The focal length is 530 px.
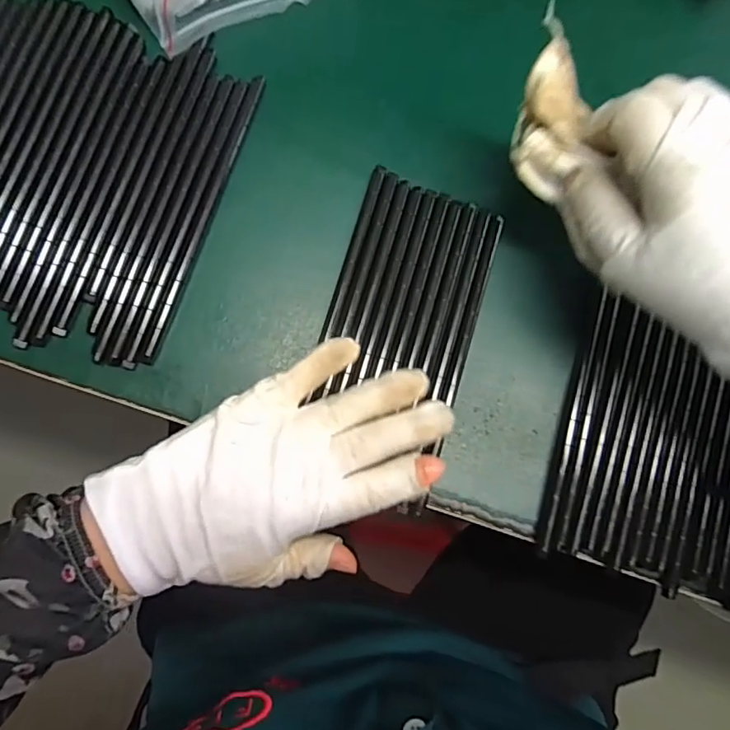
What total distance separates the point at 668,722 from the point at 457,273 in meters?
0.80

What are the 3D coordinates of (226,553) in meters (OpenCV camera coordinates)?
(-0.064, 0.087, 0.247)

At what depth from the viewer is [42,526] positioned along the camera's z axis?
0.23 metres

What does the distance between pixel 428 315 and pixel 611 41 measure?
23.8cm

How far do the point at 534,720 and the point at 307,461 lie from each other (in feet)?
0.55

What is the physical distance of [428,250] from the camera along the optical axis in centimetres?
30.1

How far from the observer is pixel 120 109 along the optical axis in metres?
0.30

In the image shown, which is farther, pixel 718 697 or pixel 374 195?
pixel 718 697

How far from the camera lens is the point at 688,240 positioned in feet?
0.68

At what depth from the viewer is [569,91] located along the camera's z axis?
24.6 centimetres

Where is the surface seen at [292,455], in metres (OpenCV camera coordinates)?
(-0.034, 0.043, 0.252)

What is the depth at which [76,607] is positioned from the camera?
228mm

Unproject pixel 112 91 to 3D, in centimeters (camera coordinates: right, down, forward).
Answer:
(-14.3, -15.4, 30.2)

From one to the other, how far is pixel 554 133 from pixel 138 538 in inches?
10.31

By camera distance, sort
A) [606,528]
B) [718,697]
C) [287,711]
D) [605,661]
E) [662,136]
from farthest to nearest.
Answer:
[718,697]
[605,661]
[606,528]
[287,711]
[662,136]

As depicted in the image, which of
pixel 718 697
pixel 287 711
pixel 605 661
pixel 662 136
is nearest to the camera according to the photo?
pixel 662 136

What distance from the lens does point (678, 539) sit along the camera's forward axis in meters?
0.29

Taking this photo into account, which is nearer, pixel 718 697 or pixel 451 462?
pixel 451 462

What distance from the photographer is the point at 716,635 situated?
70.8cm

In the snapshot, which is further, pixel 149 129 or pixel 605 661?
pixel 605 661

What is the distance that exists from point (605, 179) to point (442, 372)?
120mm

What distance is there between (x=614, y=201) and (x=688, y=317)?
0.06 metres

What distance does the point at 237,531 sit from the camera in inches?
9.65
